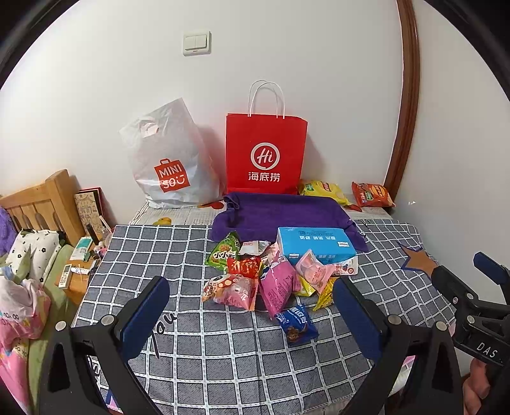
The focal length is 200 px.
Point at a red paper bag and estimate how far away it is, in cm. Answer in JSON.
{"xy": [264, 146], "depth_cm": 52.7}
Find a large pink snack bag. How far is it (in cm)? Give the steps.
Pixel: (277, 278)
Edges: (260, 278), (291, 291)
Span in the image = sqrt((291 - 260)^2 + (291 - 278)^2) = 34 px
True span ≈ 5.4 cm
Distance from the camera = focal length * true span / span in the image = 200 * 5.4 / 34 = 31.8 cm
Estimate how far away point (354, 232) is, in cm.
43.7
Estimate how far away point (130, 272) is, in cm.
33.9
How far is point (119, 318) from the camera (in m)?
0.06
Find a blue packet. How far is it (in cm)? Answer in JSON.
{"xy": [296, 323], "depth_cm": 25.7}
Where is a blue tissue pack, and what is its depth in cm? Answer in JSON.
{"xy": [330, 244], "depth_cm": 36.5}
